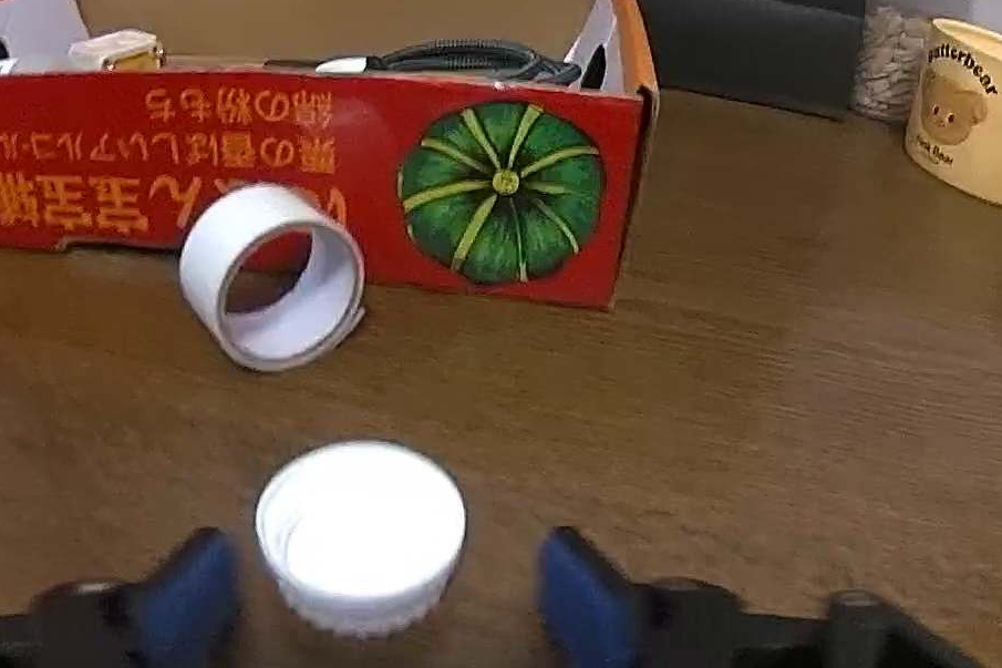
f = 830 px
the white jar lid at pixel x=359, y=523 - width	3.8 centimeters
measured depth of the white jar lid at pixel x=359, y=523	15.1 centimeters
